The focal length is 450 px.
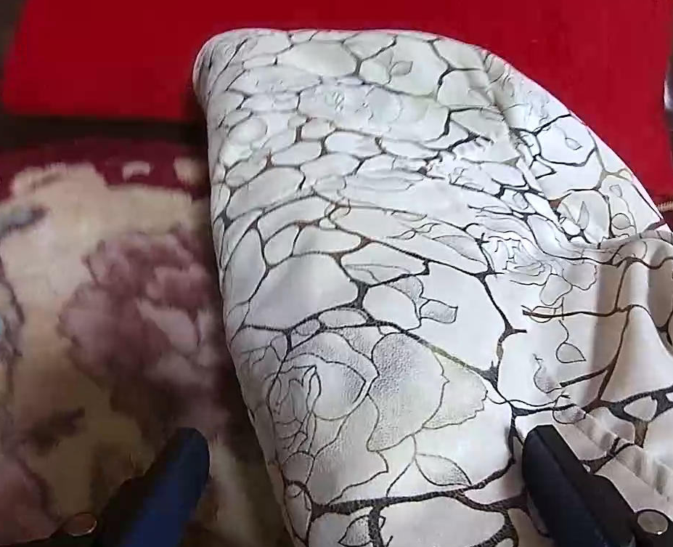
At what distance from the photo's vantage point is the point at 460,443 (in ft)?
0.34

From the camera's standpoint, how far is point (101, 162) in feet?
0.86

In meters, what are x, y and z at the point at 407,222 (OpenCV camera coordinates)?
(0.028, -0.020, 0.174)

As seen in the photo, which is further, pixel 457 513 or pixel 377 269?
pixel 377 269

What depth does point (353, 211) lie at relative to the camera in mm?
177

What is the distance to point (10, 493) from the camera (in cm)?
10.9

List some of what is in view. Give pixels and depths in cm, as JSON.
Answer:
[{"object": "garment", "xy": [401, 248], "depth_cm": 16.1}]

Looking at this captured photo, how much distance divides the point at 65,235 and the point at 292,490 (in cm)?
17.8

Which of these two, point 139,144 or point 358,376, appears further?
point 139,144

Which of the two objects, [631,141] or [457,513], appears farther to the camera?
[631,141]

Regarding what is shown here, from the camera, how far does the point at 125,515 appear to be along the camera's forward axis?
8.5cm

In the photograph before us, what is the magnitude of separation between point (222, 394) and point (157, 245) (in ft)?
0.29

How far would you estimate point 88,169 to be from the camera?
25.2cm

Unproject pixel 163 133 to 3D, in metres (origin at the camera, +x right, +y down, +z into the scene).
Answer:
(-0.135, -0.111, 0.321)

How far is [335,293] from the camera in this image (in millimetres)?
144

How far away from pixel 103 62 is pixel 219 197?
21.5 centimetres

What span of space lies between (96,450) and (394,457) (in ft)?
0.36

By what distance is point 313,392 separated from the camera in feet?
0.40
